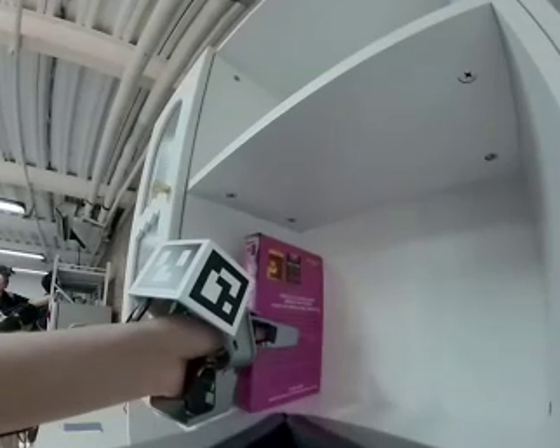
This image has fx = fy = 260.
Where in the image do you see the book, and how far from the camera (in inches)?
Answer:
(282, 315), 14.3 inches
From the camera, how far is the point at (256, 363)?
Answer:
~12.2 inches
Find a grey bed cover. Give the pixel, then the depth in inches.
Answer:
not in frame
